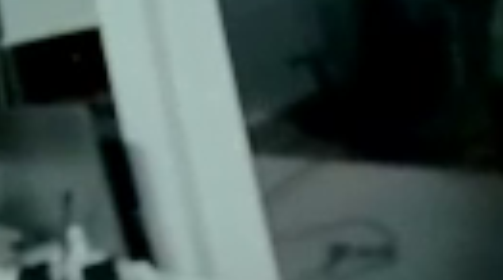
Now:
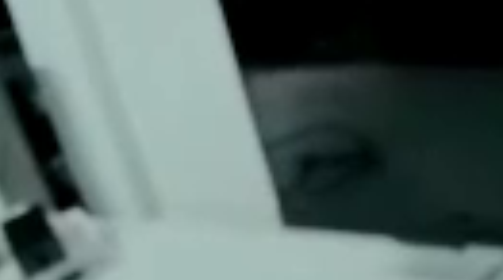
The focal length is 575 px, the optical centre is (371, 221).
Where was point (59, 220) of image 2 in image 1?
[127, 270]
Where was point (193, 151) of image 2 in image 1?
[246, 229]
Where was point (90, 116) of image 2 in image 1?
[167, 189]
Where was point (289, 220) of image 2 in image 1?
out of view
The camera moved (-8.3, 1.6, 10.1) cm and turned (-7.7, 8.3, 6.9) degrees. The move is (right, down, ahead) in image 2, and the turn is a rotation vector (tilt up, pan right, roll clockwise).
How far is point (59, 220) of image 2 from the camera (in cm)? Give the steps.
In image 1: (127, 270)
Lens distortion: too large to triangulate
Depth by eye ≈ 61.6 cm
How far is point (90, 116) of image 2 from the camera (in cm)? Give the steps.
In image 1: (167, 189)
Lens distortion: too large to triangulate
Depth by eye ≈ 65.2 cm
